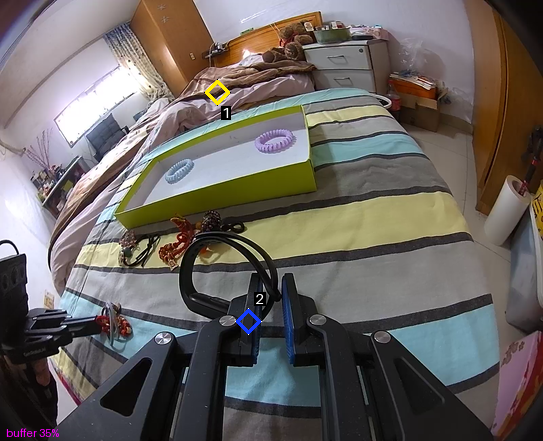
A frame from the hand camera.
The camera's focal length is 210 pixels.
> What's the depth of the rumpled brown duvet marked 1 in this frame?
~87.6 cm
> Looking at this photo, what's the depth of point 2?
~7.9 cm
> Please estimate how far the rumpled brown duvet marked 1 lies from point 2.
~110.9 cm
